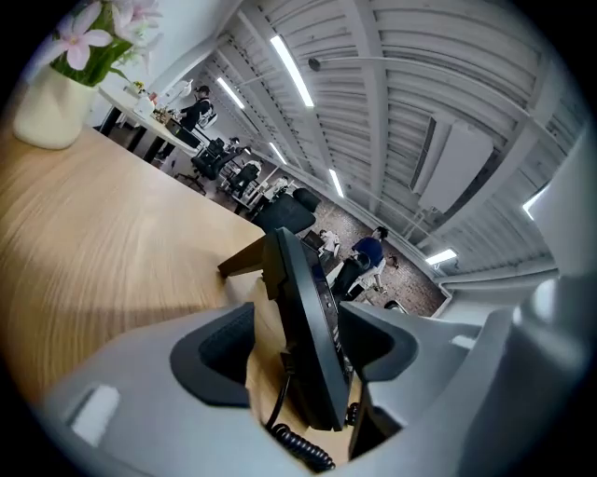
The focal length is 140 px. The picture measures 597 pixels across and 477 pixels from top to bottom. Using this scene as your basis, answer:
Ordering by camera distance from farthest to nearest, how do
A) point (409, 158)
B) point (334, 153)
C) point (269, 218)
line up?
point (334, 153) → point (409, 158) → point (269, 218)

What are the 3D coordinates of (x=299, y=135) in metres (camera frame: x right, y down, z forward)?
(0.041, -2.958, 3.543)

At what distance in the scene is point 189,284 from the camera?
110mm

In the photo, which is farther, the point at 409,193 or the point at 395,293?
the point at 395,293

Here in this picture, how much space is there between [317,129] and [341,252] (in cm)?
323.3

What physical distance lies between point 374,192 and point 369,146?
107.7cm

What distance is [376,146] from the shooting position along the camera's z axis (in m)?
1.857

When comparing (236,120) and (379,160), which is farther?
(236,120)

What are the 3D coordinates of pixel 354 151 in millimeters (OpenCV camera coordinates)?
(1185, -1850, 2619)

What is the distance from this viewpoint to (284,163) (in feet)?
15.605

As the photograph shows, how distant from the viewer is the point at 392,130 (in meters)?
1.586

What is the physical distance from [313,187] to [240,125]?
3.371 m

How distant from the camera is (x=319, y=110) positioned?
224.6 cm

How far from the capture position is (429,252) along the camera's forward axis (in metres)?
2.905

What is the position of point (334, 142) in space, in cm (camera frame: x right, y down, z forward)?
(82.9, -221.5, 283.4)

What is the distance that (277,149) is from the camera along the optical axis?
4.545 meters

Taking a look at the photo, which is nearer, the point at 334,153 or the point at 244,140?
the point at 334,153

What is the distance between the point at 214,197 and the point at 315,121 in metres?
2.800

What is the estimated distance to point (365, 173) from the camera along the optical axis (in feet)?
9.494

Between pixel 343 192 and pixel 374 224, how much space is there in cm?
131.0

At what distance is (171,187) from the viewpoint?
0.650 ft

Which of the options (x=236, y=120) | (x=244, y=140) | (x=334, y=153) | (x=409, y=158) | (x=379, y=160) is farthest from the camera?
(x=244, y=140)

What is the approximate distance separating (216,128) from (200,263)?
5613 millimetres
